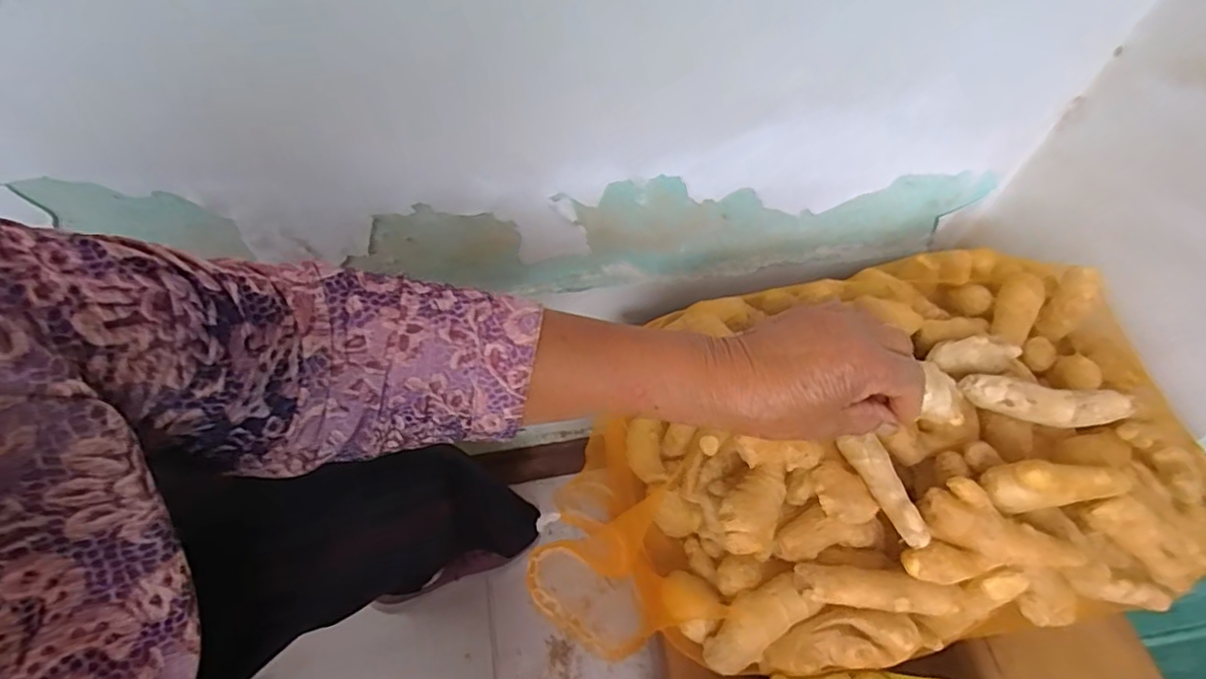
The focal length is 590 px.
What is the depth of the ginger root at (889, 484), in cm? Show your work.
Opposite edges: (850, 435), (928, 545)
True span: about 8.7 cm
Span in pixels = sqrt((928 - 850)^2 + (545 - 435)^2) = 135 px
Depth = focal length * true span / span in pixels = 590 * 8.7 / 135 = 38.0 cm
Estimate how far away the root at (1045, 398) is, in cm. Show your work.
Opposite edges: (959, 388), (1134, 412)
True span: about 11.6 cm
Span in pixels = sqrt((1134 - 959)^2 + (412 - 388)^2) = 177 px
Depth = focal length * true span / span in pixels = 590 * 11.6 / 177 = 38.7 cm
